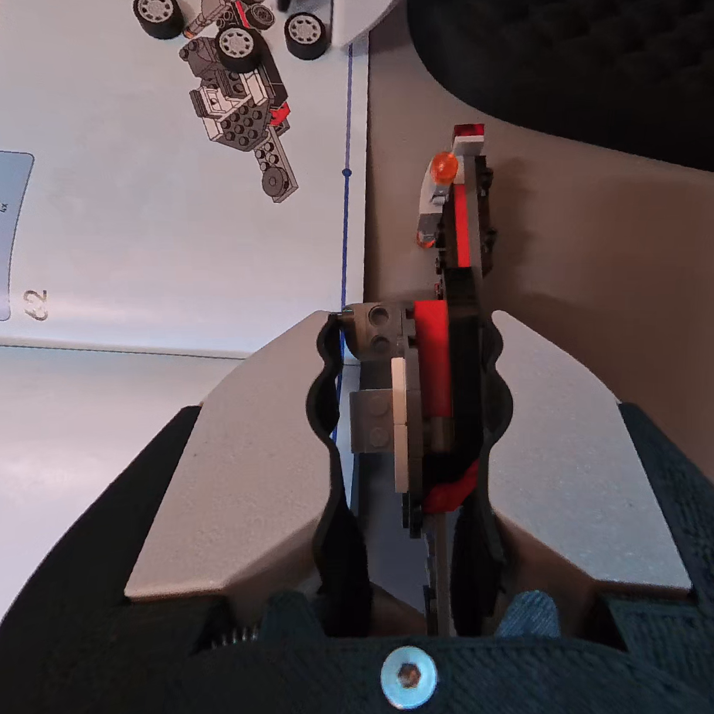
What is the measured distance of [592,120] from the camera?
16.4cm

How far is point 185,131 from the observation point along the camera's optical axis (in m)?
0.170

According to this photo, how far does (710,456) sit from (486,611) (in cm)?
10.2

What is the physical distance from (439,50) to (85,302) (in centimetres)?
14.8

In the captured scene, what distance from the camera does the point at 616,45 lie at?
0.518 feet

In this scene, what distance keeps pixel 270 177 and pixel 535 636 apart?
0.156 meters

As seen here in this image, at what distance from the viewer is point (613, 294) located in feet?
0.547

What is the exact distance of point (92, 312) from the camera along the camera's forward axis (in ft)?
0.529

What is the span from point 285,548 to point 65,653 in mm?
26

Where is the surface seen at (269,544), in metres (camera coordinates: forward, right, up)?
(0.069, -0.012, -0.027)

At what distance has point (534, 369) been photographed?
0.319 ft

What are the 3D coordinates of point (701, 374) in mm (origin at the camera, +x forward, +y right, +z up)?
(163, 131, -7)

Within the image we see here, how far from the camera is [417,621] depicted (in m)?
0.150

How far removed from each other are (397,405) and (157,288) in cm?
9.3

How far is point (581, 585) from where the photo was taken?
5.9 centimetres

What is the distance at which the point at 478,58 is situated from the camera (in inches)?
6.33

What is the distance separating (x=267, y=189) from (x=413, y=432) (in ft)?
0.331

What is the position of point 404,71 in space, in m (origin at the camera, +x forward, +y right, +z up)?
(0.176, 0.019, 0.107)
